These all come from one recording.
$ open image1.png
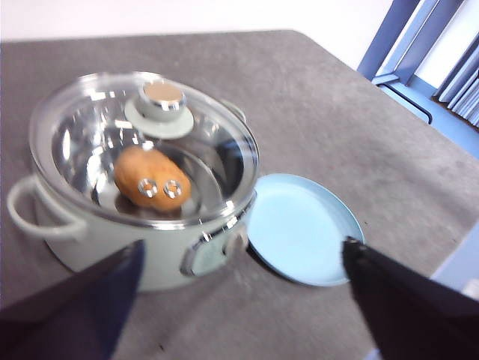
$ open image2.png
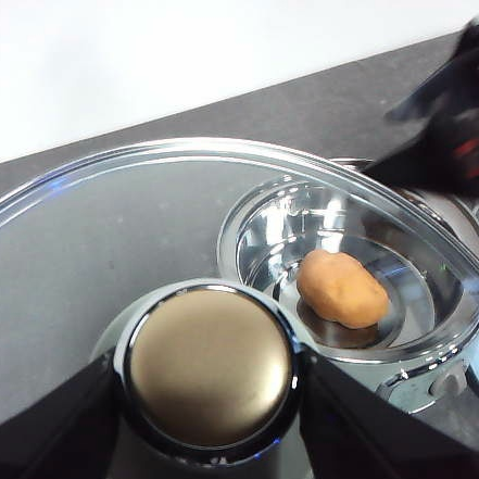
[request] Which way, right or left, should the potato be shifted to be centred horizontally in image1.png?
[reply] right
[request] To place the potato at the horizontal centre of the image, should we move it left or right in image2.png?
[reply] left
